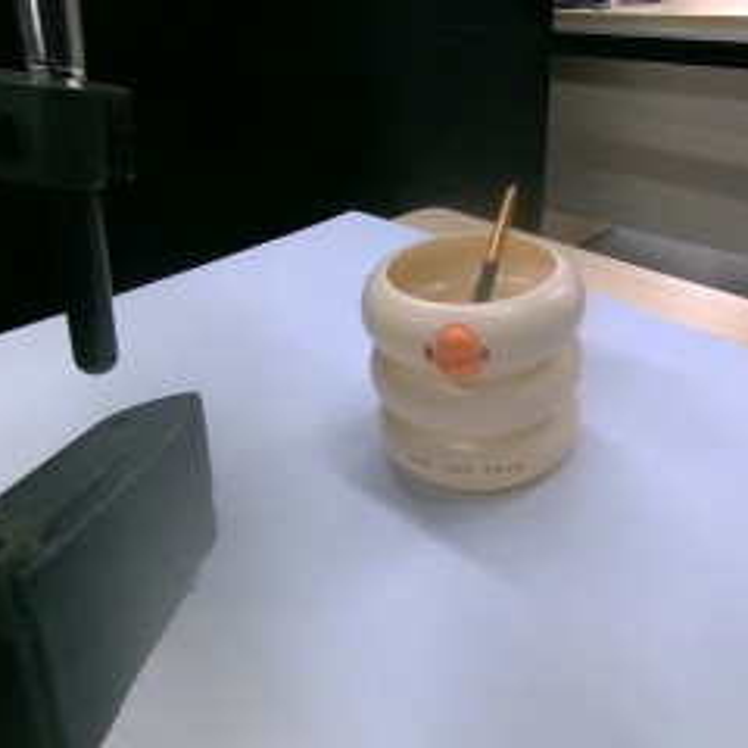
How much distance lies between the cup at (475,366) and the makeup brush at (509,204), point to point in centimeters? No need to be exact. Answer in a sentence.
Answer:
The direct distance between the cup at (475,366) and the makeup brush at (509,204) works out to 10 cm.
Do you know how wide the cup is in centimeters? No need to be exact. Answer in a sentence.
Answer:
The cup is approximately 9 cm in width.
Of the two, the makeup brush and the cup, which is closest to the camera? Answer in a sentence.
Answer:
In this photo, of the makeup brush and the cup, the one closer to the camera is the cup.
